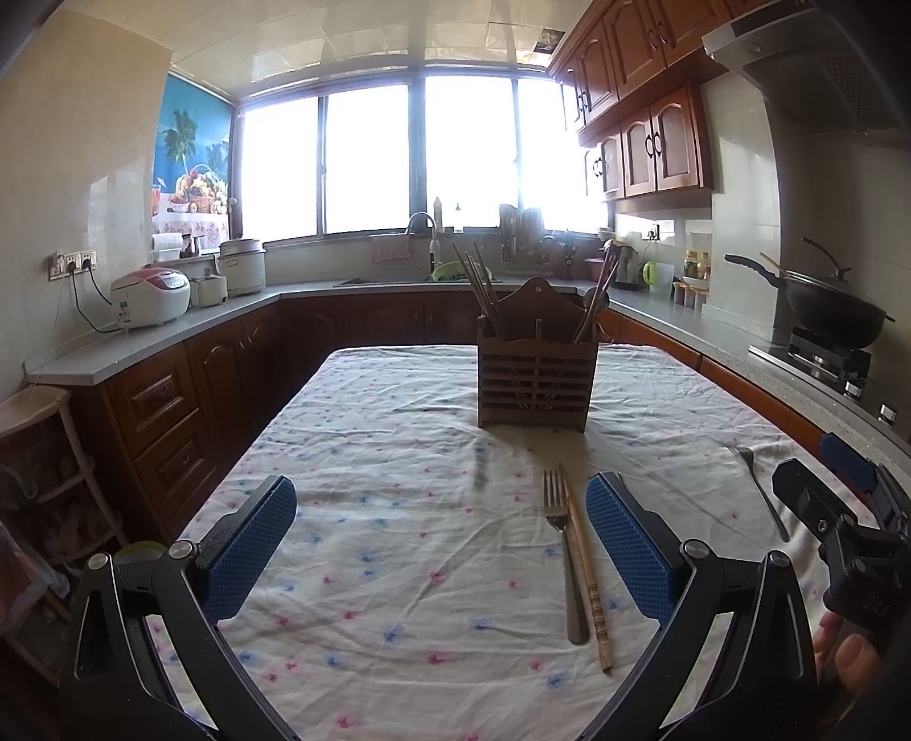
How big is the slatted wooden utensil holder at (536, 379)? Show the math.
True span ≈ 19.1 cm
Edges: (535, 425), (540, 278)
Span in the image = √((540 − 535)² + (425 − 278)²) = 147 px
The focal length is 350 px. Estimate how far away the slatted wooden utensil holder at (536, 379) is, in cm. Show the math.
Distance = focal length × true span / span in the image = 350 × 19.1 / 147 = 45.5 cm
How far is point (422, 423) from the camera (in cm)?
45.5
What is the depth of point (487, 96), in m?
1.821
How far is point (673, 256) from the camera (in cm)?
143.2
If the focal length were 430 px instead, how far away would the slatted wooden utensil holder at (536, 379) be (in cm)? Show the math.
Distance = focal length × true span / span in the image = 430 × 19.1 / 147 = 55.9 cm
